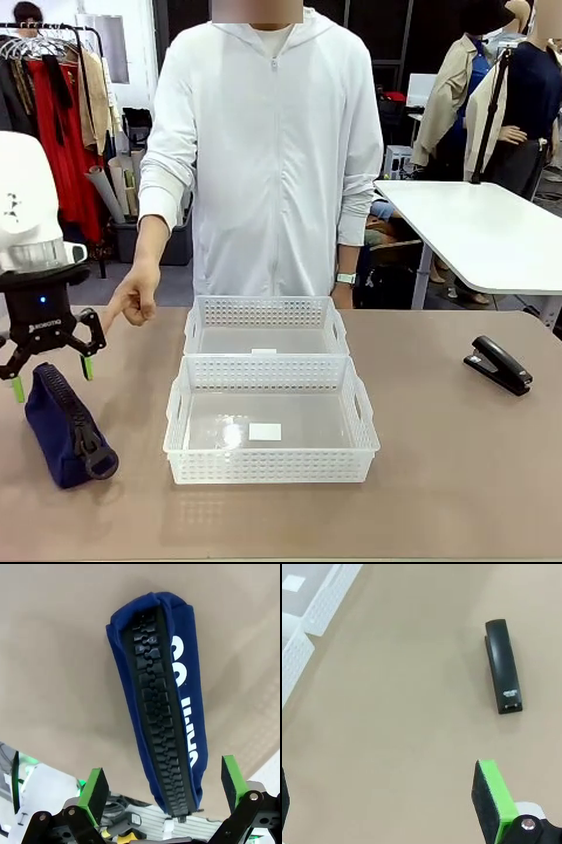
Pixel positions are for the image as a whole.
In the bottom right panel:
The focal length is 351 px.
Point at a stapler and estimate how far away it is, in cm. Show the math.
Pixel: (502, 666)
Edges: (494, 620), (511, 711)
Size in pixels = √((511 − 494)² + (711 − 620)²) = 93 px
True size ≈ 11.9 cm
Depth = focal length × true size ÷ size in pixels = 351 × 11.9 ÷ 93 = 44.9 cm
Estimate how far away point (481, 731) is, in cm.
44.0
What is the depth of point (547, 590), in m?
0.489
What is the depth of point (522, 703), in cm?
43.6
